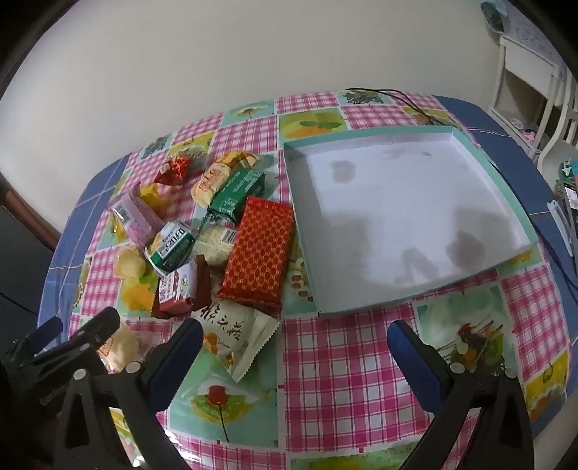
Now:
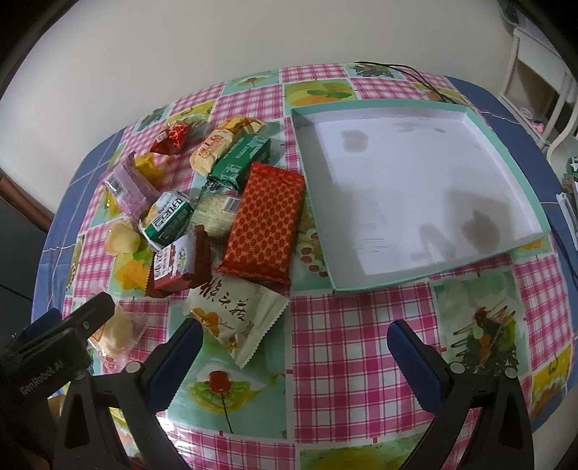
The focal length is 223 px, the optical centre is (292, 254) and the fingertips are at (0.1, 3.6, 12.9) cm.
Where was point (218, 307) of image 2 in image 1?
[217, 328]
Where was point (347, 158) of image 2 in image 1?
[336, 188]
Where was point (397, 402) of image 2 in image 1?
[381, 415]
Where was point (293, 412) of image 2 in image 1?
[284, 423]
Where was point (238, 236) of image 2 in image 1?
[235, 265]
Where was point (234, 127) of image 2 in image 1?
[231, 161]
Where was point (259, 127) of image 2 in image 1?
[255, 160]
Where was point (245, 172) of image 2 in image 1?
[241, 205]
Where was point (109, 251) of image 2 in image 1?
[117, 274]
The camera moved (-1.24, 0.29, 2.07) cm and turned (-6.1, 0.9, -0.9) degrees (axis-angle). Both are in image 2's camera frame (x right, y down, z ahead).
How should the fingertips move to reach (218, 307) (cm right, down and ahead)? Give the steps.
Same point in image 1: (217, 328)
Lens distortion: small
With the camera's turn undone = (217, 328) rotated by (6.1, -0.9, 0.9) degrees = (214, 302)
Shift in y = 302 - 307 = -5 px, too small to triangulate
Depth by eye: about 17.0 cm
Right of the camera: about -6.0 cm
Down from the camera: about 4.3 cm
From the fingertips = (right, down, depth) - fingertips = (-6.0, 4.3, 17.0) - (0.1, 3.6, 12.9) = (-6.1, 0.7, 4.1) cm
Between the fingers? no
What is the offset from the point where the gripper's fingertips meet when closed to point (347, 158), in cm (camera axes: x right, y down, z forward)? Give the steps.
Same point in image 1: (336, 188)
Lens distortion: too large to triangulate
Depth by eye: about 23.1 cm
Right of the camera: about 6.2 cm
Down from the camera: about -10.9 cm
From the fingertips = (right, down, depth) - fingertips = (6.2, -10.9, 23.1) - (0.1, 3.6, 12.9) = (6.1, -14.5, 10.2) cm
Between the fingers? no
